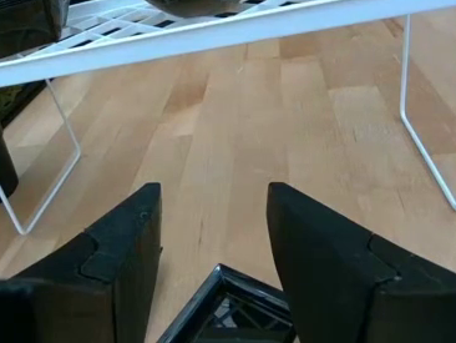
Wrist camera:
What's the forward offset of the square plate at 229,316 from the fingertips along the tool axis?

0.086 m

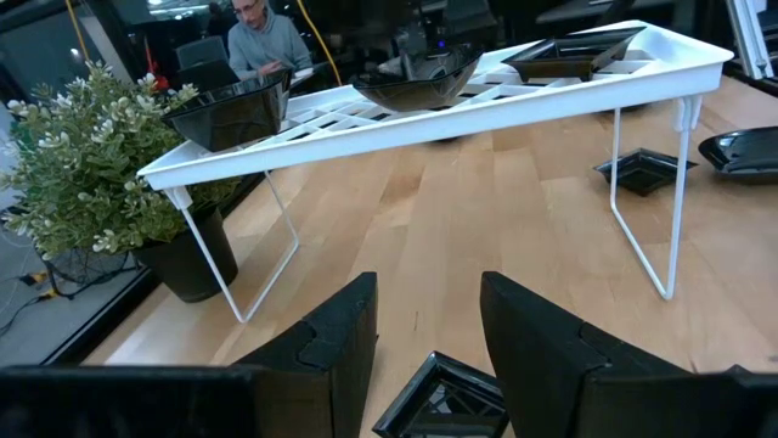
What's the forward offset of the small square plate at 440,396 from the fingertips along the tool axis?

0.088 m

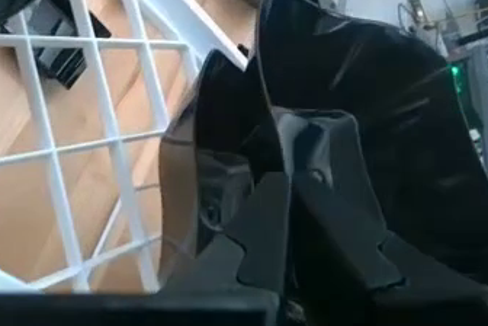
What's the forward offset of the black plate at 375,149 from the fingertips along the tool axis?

0.054 m

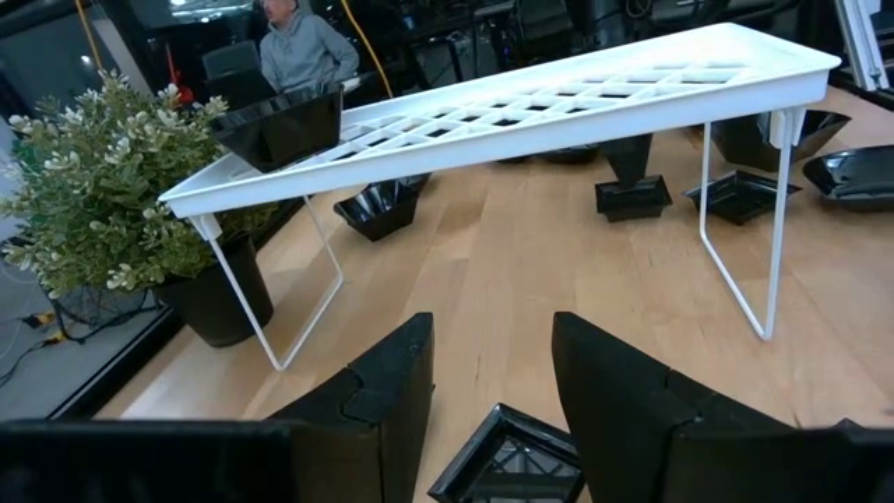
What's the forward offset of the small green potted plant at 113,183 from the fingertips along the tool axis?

0.186 m

